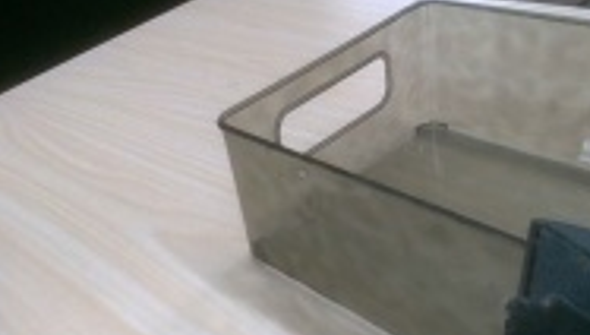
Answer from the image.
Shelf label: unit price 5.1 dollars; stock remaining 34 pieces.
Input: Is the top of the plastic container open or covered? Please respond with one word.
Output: Open
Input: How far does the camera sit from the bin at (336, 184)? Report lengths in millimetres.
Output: 260mm
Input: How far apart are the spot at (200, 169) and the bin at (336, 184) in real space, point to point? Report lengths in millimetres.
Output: 176mm
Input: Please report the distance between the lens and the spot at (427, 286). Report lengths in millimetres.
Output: 253mm
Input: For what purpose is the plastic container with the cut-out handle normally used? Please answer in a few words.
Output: Storing and organising small items
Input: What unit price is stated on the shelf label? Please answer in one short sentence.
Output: The stated unit price is 5.1 dollars.
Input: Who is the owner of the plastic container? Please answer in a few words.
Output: The photo cannot show this.
